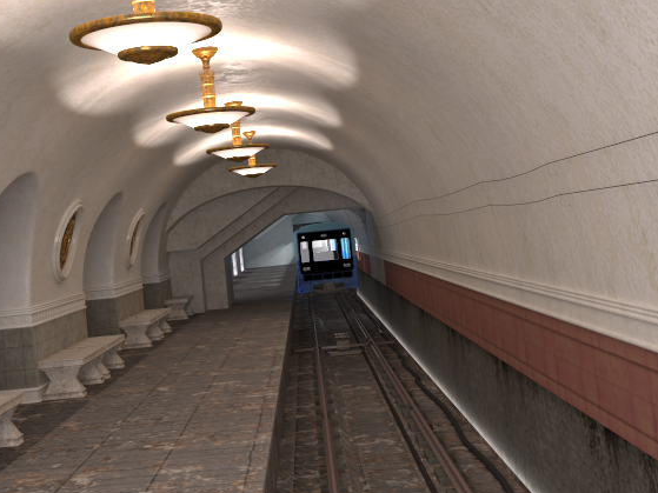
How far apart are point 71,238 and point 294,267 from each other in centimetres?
4139

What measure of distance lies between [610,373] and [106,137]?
8.71m

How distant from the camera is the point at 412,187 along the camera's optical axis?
52.1 ft

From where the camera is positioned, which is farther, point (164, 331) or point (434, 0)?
point (164, 331)

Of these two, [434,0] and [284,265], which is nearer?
[434,0]

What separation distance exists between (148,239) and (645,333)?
19873 millimetres

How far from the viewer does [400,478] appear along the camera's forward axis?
1262 cm

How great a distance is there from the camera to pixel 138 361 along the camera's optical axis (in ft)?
56.1

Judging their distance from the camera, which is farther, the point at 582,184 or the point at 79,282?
the point at 79,282

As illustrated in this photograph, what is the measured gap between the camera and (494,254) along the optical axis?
11.0 metres

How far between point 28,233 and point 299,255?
24.4 metres

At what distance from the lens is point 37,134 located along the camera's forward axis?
441 inches

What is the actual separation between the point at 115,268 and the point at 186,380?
5.92 meters

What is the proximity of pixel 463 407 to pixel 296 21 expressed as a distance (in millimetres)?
7697

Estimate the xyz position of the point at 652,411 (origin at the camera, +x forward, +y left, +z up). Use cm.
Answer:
(648, -193, -98)

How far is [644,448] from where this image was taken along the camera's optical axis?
6732 mm

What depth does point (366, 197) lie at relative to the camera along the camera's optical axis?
25.4 m

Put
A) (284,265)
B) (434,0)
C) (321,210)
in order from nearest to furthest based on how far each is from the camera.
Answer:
(434,0)
(321,210)
(284,265)

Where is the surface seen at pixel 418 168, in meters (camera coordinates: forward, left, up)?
(14.07, -1.19, 1.05)

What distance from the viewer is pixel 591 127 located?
244 inches

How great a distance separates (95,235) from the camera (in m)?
19.2

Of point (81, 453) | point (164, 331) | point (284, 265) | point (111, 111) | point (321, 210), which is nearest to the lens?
point (81, 453)

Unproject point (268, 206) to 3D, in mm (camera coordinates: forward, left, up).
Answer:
(27590, 1592, 1062)
